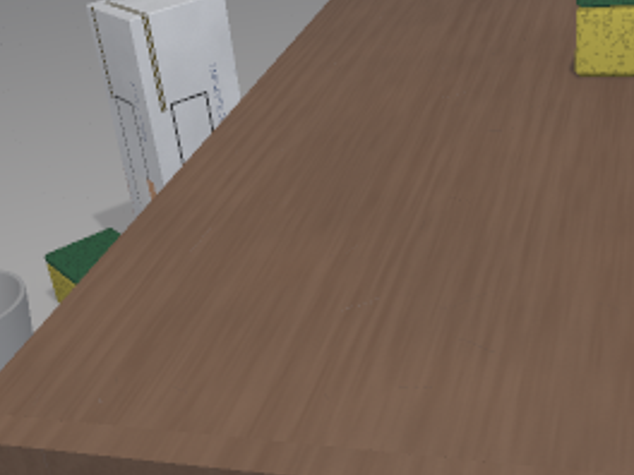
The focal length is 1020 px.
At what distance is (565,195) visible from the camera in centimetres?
32.6

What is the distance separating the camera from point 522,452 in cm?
22.0

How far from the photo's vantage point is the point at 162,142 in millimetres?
652

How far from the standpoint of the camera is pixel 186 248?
325 millimetres

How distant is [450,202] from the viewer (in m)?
0.331
